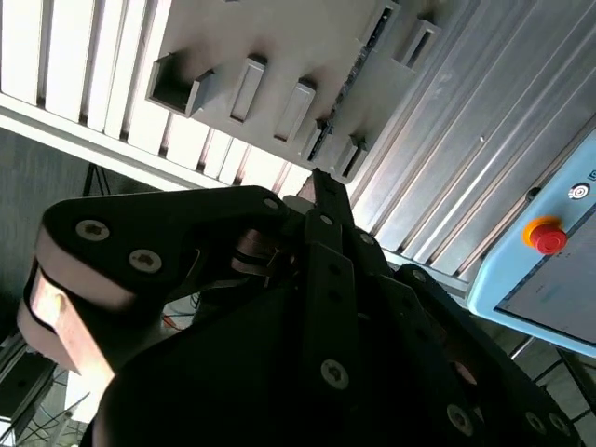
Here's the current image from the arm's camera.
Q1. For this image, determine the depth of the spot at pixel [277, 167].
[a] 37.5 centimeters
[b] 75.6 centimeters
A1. [a] 37.5 centimeters

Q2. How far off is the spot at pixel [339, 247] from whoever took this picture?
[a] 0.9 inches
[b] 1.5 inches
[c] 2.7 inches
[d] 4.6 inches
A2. [d] 4.6 inches

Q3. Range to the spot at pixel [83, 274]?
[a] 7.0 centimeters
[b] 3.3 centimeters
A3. [a] 7.0 centimeters

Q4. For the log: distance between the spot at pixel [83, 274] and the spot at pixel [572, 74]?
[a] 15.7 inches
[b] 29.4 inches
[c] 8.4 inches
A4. [a] 15.7 inches

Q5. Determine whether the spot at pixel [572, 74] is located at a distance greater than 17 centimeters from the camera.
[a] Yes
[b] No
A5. [a] Yes

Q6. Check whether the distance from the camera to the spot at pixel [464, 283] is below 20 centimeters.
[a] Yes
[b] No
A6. [b] No

